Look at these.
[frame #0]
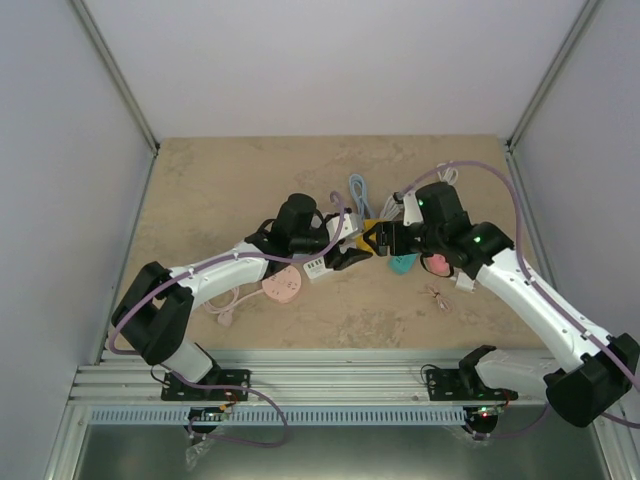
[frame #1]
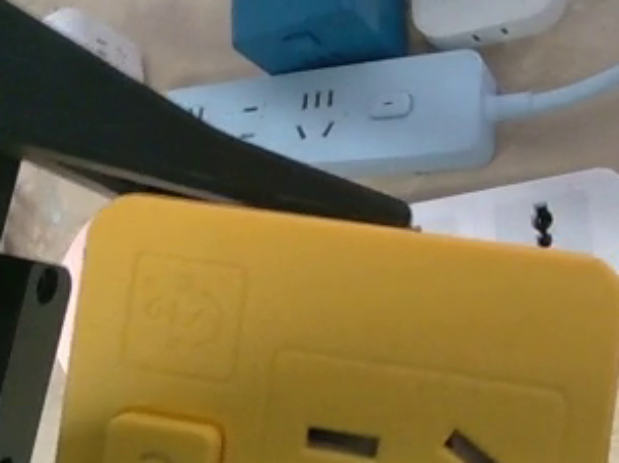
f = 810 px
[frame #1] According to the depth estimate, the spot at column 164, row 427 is 3.4 inches from the camera.
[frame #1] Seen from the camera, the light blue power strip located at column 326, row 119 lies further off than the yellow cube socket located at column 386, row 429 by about 10.4 inches.
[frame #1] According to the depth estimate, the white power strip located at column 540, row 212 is 11.2 inches from the camera.
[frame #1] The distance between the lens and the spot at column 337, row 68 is 13.7 inches.
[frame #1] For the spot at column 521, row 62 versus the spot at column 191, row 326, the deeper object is the spot at column 521, row 62.
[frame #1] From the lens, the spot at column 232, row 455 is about 3.4 inches away.
